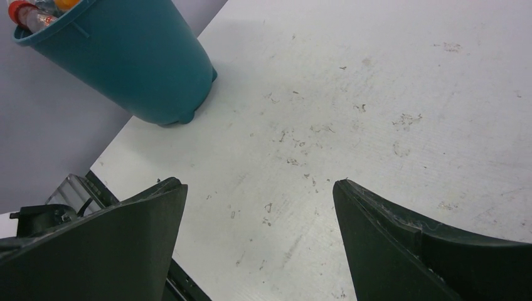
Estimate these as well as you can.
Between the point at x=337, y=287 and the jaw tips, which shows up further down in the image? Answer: the point at x=337, y=287
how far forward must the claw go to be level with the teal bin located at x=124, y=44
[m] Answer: around 0.269 m
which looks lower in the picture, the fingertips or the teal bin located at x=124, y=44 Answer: the fingertips
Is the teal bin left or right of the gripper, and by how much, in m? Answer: 0.189 m to the left
